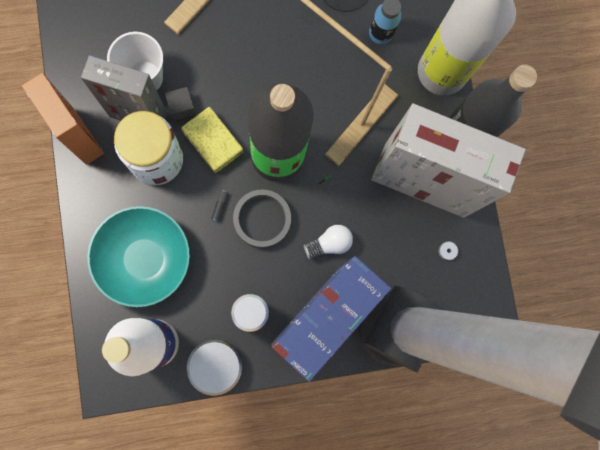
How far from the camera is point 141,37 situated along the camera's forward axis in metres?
1.11

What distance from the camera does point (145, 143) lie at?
3.364ft

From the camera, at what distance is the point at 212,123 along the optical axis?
1.14 meters

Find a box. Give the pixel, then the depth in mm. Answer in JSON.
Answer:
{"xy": [447, 163], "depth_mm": 953}

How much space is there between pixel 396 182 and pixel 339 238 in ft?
0.42

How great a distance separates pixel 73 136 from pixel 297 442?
1084 millimetres

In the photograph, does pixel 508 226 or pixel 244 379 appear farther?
pixel 508 226

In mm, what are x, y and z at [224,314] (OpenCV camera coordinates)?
(-121, 144, 1130)

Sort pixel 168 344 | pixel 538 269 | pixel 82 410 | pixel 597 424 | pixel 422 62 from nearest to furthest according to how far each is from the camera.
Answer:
pixel 597 424 < pixel 168 344 < pixel 82 410 < pixel 422 62 < pixel 538 269

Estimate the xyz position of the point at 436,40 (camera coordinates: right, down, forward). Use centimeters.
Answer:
(20.9, -28.3, 107.2)

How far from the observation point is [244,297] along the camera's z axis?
3.291ft

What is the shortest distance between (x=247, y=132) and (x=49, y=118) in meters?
0.32

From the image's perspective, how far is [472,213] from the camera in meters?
1.12

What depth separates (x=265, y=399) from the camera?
5.925ft

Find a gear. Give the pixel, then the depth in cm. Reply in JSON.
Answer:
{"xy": [445, 253], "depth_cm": 115.0}

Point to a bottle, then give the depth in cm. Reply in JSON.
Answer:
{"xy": [496, 102], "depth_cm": 96.2}

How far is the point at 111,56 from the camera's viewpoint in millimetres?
1097

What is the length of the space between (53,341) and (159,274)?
814 millimetres

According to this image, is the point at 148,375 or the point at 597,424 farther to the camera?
the point at 148,375

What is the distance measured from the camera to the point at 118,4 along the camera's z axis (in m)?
1.20
